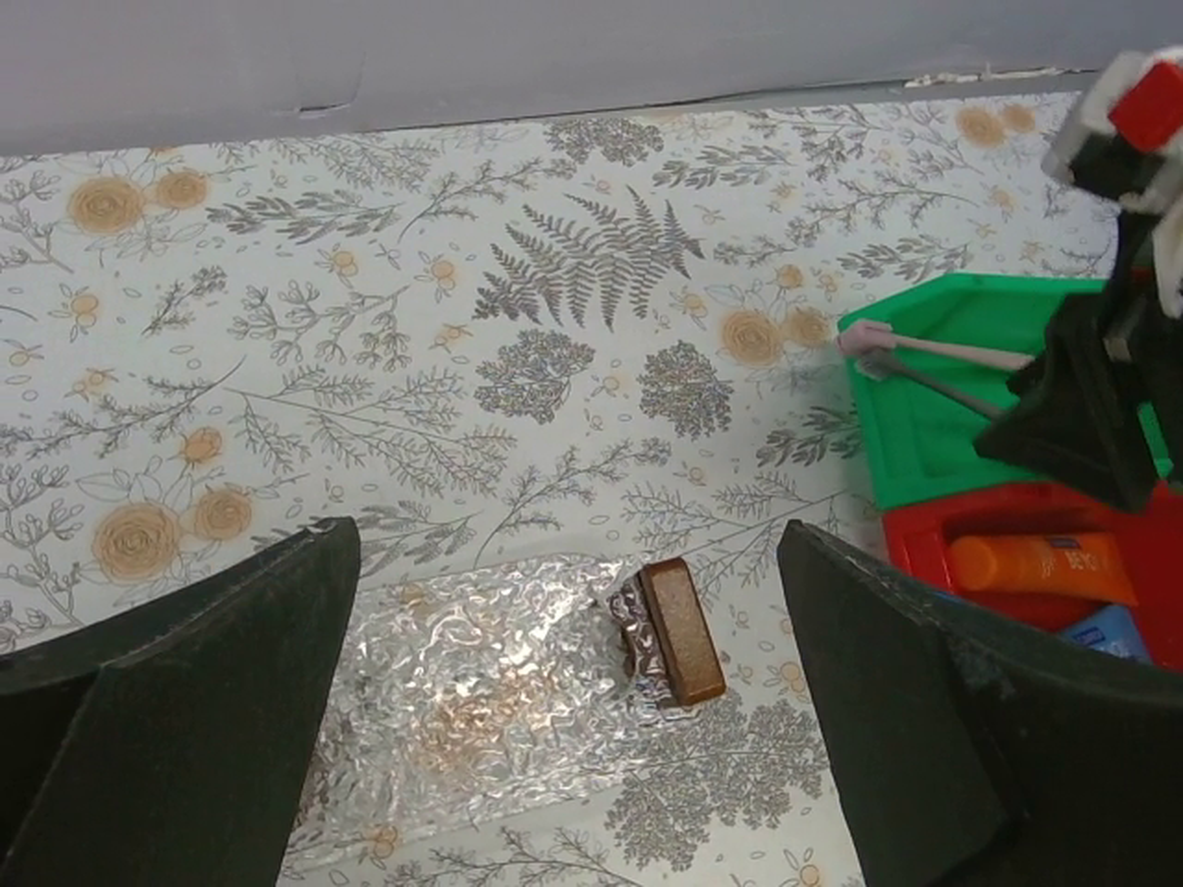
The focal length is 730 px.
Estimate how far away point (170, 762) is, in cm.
8.2
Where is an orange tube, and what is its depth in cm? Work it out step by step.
Position in the image: (1074, 564)
Endpoints: (1041, 592), (1045, 537)
Apparent span = √((1045 − 1041)² + (592 − 537)²) = 55 px
Actual span ≈ 3.0 cm
Depth = focal length × actual span ÷ apparent span = 730 × 3.0 ÷ 55 = 39.8 cm
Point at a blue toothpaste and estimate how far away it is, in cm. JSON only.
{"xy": [1111, 632], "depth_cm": 39.2}
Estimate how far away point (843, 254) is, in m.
0.489
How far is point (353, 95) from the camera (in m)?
0.455
